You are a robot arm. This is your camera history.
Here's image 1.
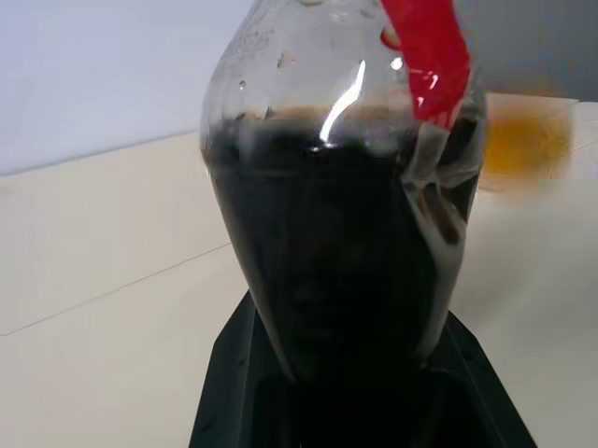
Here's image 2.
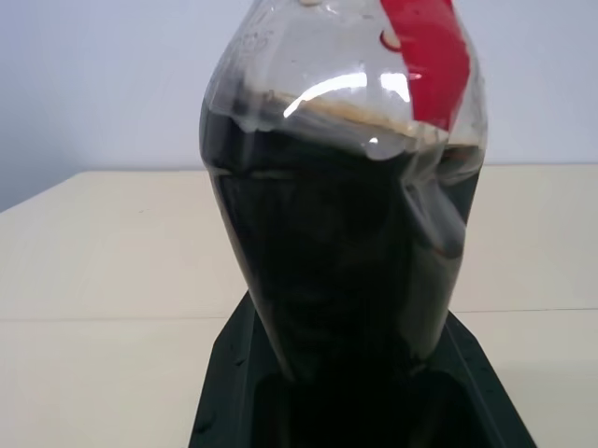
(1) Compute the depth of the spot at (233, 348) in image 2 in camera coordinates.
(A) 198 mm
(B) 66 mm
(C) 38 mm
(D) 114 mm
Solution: (B)
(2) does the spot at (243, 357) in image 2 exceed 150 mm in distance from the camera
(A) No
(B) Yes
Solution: (A)
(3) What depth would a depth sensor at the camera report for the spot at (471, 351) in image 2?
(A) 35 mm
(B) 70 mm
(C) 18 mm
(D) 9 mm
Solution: (B)
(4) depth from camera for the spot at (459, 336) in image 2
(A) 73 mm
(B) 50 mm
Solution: (A)
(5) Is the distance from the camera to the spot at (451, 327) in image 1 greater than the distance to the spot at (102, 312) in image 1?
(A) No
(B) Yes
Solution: (A)
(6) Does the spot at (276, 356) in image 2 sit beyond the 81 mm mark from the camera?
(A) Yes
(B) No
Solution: (B)
